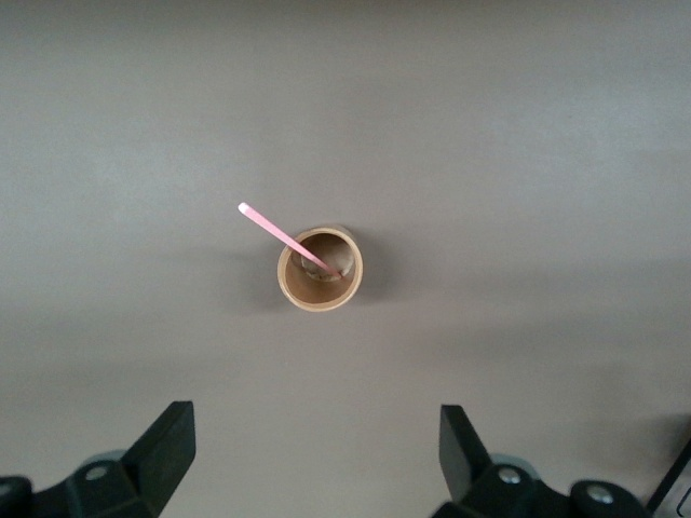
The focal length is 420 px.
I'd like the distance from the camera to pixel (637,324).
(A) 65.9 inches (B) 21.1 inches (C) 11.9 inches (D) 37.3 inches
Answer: (B) 21.1 inches
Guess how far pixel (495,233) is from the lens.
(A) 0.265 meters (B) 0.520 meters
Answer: (B) 0.520 meters
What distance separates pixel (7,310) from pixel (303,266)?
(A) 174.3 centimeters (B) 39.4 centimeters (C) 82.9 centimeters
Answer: (B) 39.4 centimeters
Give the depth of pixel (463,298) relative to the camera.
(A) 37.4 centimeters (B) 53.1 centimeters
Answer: (B) 53.1 centimeters
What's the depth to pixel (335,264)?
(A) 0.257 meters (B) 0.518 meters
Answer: (B) 0.518 meters
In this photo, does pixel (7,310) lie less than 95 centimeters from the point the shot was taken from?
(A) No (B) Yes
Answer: (B) Yes
